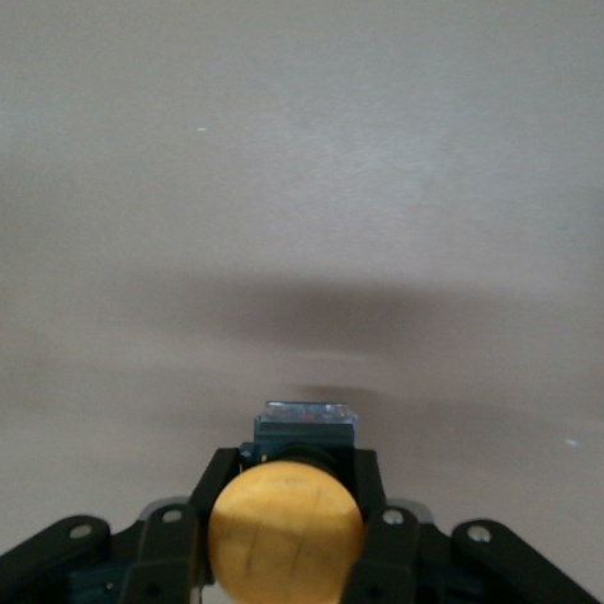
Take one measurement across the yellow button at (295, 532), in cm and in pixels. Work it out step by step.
Real span ≈ 3.7 cm
Edge pixels: (208, 532), (362, 532)
Span in the image = 362 − 208 = 154 px
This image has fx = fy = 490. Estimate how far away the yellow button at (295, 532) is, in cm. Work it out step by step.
Distance = focal length × real span / span in the image = 490 × 3.7 / 154 = 11.8 cm
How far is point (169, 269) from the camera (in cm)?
24.3
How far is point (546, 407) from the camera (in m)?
0.240
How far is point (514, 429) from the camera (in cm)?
24.3
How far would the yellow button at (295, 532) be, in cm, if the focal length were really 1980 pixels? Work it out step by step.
Distance = focal length × real span / span in the image = 1980 × 3.7 / 154 = 47.6 cm
